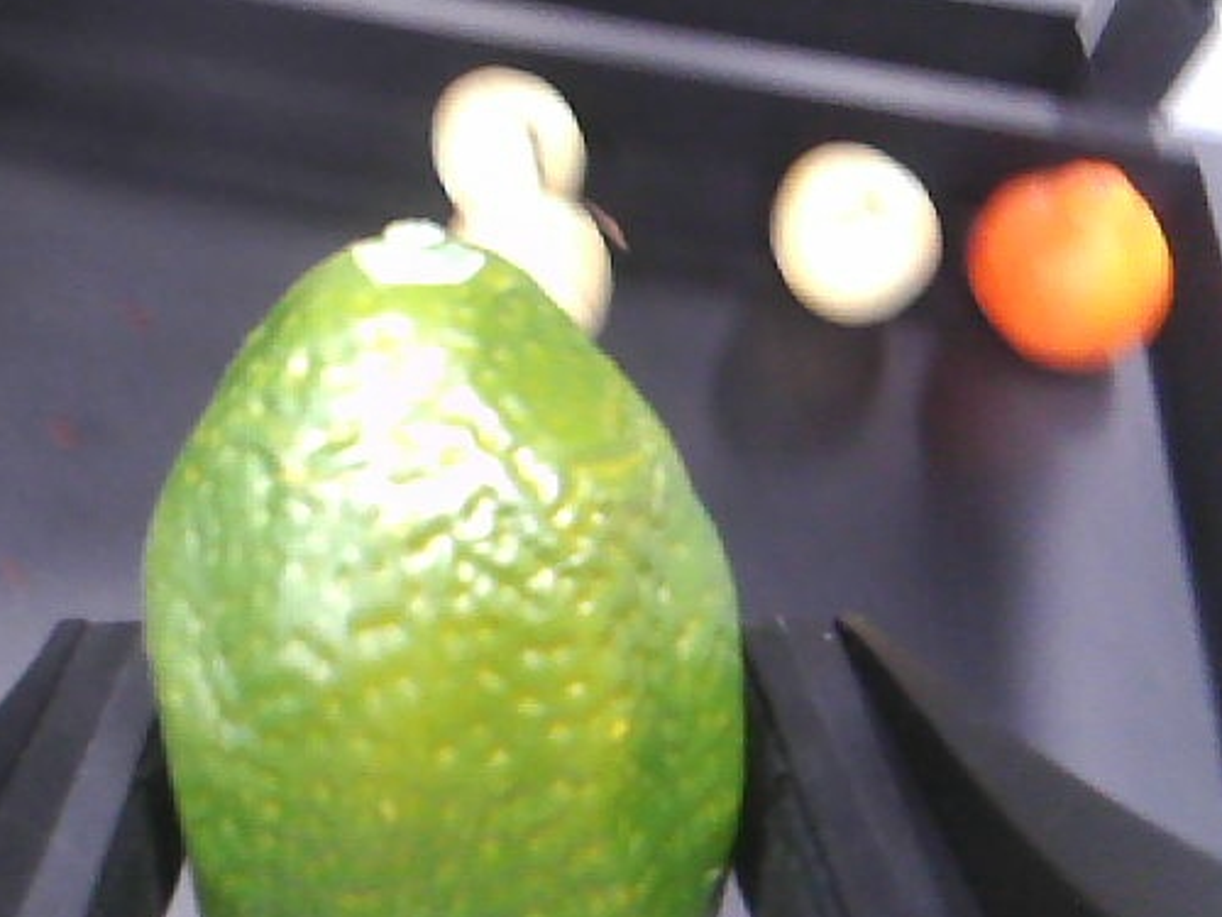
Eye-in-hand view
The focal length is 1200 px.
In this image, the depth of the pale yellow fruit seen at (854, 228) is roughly 62.3 cm.
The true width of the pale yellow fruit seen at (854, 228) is 9.5 cm.
